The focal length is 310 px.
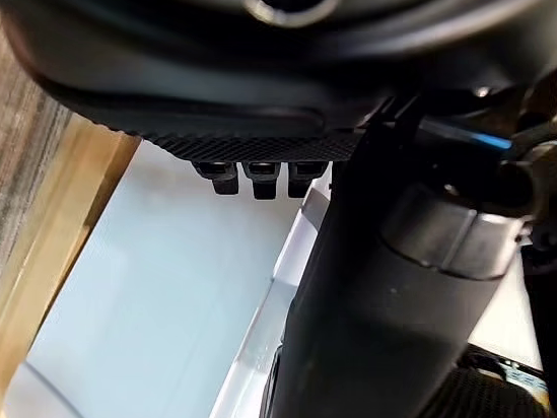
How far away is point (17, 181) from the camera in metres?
0.456

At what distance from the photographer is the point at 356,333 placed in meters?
0.067

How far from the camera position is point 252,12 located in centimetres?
5.0

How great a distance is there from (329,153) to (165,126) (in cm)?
4.2

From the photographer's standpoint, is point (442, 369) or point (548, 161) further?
point (548, 161)

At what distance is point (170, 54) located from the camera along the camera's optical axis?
55mm

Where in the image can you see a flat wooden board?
(36, 271)

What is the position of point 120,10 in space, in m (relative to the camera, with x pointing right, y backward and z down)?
(-0.025, -0.050, -0.031)

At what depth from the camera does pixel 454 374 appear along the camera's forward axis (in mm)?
88

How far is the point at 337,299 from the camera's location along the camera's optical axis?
67 millimetres

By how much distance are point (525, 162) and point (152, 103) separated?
4.12 inches

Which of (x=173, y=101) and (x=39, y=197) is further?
(x=39, y=197)

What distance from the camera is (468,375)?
0.089 m

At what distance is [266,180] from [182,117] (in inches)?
2.88

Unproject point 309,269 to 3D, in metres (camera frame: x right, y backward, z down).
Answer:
(0.008, -0.079, 0.016)

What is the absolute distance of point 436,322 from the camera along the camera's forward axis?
0.062 m

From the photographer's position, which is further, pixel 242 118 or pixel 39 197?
pixel 39 197

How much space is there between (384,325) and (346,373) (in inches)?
0.69
